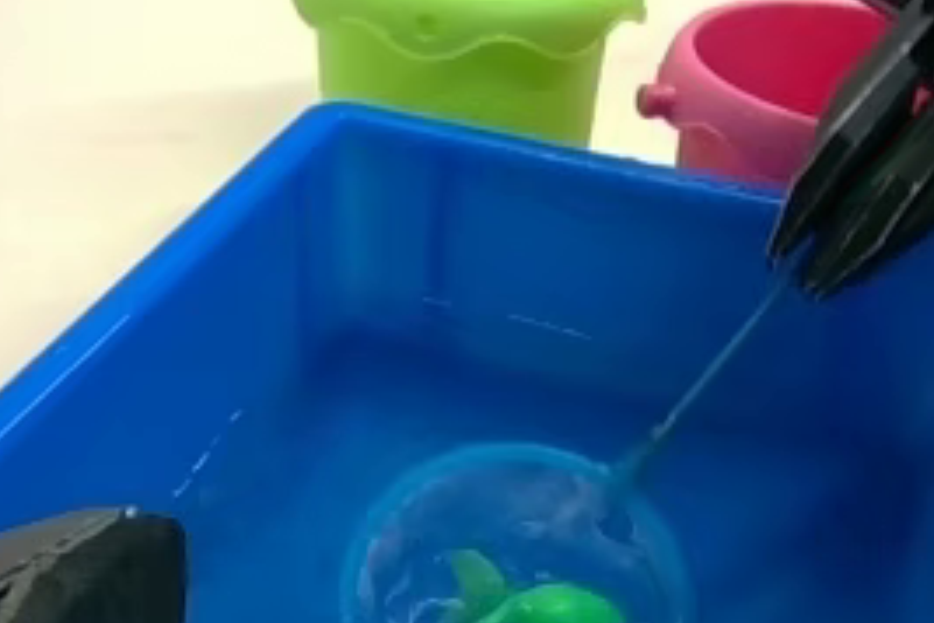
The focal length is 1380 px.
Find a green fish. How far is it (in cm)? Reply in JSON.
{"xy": [557, 621], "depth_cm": 28.0}
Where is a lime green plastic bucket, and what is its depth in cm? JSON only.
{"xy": [463, 8], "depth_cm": 39.4}
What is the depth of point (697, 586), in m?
0.310
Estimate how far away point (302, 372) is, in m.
0.359
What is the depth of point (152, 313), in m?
0.272
